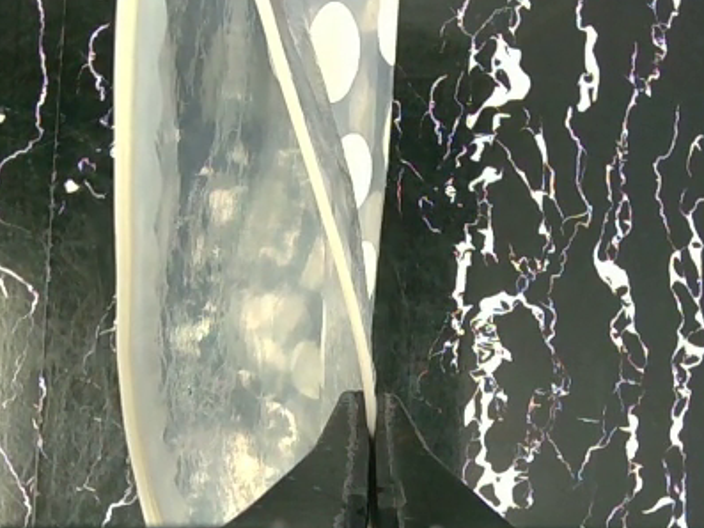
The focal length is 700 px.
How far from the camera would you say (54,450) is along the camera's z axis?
0.379 metres

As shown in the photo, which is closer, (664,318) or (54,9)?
(54,9)

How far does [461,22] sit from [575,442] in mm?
270

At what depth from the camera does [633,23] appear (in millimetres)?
442

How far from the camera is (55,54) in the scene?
0.382 m

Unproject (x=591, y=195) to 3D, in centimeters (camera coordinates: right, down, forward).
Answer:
(15.1, -4.3, 43.6)

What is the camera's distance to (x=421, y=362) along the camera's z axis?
0.416m

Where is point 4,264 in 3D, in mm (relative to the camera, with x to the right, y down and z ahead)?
(-185, 1, 376)

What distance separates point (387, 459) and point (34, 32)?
359mm

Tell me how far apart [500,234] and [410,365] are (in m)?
0.098

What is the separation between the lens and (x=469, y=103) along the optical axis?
0.422 meters

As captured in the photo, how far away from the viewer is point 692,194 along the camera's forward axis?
449 millimetres

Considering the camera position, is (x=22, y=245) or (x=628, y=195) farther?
(x=628, y=195)

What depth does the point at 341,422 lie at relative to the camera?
0.124m

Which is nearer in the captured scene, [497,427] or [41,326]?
[41,326]

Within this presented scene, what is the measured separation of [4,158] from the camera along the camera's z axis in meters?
0.377

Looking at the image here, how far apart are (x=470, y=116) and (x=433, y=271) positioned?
9.6 cm

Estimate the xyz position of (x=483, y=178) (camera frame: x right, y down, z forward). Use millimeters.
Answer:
(80, -52, 424)

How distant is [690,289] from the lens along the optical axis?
0.449 metres

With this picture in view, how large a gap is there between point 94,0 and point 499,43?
22.9cm

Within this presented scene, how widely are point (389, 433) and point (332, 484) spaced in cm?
2.5
